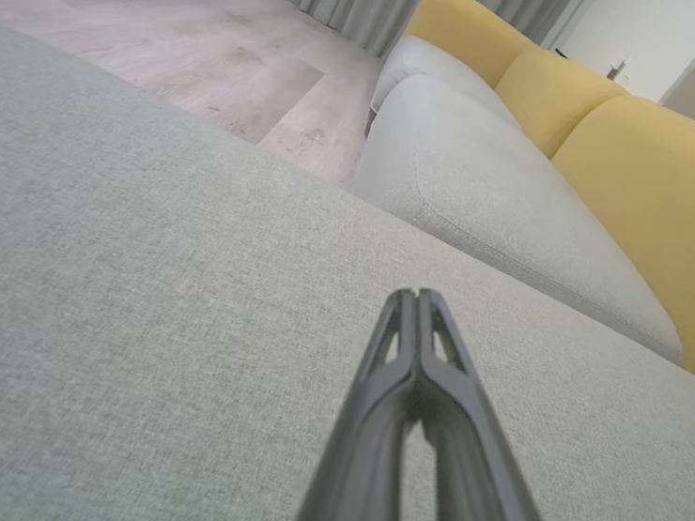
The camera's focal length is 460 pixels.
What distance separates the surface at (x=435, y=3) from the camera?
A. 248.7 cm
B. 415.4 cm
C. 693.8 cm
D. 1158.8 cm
A

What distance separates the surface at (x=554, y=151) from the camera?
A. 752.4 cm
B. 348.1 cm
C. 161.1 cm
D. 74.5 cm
C

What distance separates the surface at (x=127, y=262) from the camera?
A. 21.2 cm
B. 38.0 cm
A

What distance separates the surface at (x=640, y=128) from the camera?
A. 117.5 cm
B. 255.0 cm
A

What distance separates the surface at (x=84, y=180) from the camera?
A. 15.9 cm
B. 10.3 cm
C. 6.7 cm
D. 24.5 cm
D

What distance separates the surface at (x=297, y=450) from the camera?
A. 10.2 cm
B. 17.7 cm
B

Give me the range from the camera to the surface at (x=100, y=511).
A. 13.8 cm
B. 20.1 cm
A

